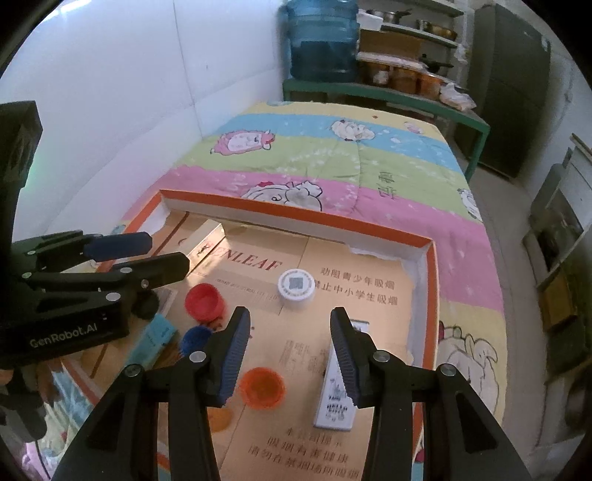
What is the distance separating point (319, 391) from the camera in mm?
135

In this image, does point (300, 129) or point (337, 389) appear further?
point (300, 129)

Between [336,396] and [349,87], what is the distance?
2.824ft

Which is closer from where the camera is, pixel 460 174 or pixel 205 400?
pixel 205 400

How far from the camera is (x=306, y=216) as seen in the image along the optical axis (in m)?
0.201

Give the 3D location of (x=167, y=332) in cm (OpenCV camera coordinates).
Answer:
(-9.7, 6.1, 15.2)

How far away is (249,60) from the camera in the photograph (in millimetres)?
454

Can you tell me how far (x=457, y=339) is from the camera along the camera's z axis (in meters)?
0.147

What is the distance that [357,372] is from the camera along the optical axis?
2.80 inches

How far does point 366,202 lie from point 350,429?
223 mm

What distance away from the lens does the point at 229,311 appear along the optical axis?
17.0 cm

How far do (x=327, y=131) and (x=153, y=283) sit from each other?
38.1 cm

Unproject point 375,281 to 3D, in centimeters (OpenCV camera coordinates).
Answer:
(7.0, 2.3, 18.3)

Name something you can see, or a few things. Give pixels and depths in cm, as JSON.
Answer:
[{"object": "white cap", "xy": [296, 285], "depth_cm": 17.1}, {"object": "orange cap", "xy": [262, 387], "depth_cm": 13.2}, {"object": "white patterned box", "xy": [335, 392], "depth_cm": 12.4}, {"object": "orange-rimmed shallow box", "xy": [296, 213], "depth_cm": 20.3}]

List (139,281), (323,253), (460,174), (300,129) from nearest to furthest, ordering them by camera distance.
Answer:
1. (139,281)
2. (323,253)
3. (460,174)
4. (300,129)

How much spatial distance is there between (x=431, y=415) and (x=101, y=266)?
0.273 m

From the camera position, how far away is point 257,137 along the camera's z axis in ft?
1.215

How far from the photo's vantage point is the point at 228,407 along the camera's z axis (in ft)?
0.424
